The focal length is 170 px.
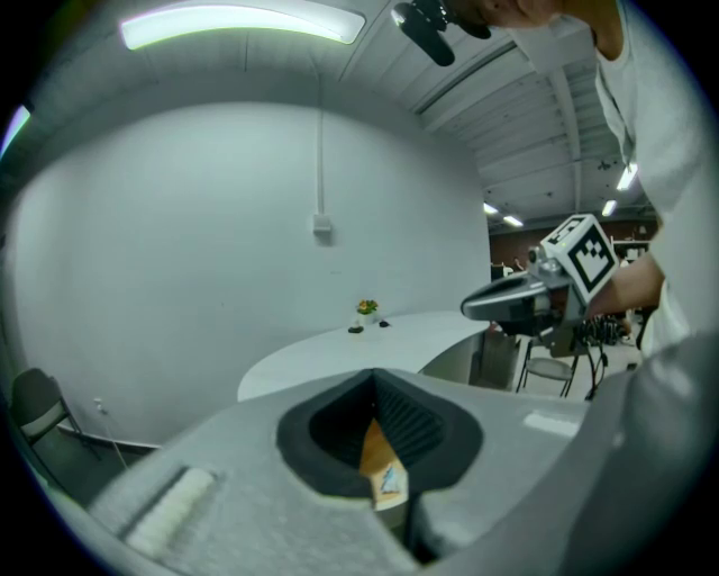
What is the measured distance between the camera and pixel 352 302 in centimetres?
94.0

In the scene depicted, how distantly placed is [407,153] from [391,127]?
0.231 meters

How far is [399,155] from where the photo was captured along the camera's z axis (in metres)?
1.011

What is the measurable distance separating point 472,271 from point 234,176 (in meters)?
1.911

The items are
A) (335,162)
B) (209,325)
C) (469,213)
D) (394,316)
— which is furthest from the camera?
(469,213)

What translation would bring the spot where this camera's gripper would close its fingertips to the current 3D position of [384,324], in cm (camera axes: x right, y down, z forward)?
(9.5, 16.3, 79.5)

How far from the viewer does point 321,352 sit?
2.095 ft

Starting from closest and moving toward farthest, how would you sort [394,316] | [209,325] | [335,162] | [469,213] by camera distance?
1. [209,325]
2. [335,162]
3. [394,316]
4. [469,213]

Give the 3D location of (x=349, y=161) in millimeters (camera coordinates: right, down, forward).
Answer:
(-93, -720, 857)

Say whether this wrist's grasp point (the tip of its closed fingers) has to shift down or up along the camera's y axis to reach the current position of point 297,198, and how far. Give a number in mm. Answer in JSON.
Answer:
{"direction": "up", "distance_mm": 482}

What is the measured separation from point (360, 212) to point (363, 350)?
28.61 inches

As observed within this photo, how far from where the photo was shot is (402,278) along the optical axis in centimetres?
108.3

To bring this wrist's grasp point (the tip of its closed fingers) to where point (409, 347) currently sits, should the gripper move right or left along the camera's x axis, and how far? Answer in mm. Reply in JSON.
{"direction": "right", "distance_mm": 171}

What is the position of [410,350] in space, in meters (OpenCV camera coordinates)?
(0.175, 0.258, 0.630)

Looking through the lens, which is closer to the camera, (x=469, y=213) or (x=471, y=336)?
(x=471, y=336)

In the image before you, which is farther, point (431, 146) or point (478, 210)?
point (478, 210)

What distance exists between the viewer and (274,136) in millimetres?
649

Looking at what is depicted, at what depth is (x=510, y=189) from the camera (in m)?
2.384

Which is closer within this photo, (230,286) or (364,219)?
(230,286)

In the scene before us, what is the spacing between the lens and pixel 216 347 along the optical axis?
2.038 ft

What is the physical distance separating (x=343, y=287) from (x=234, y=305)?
0.547m

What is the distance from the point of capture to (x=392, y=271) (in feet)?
3.429

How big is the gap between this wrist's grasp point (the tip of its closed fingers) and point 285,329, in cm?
79.9

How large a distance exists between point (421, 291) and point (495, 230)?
16.483 ft

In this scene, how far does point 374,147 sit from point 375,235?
0.599 m

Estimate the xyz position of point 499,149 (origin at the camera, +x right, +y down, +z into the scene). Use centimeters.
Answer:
(176.2, -179.9, 151.7)

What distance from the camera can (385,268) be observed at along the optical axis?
40.15 inches
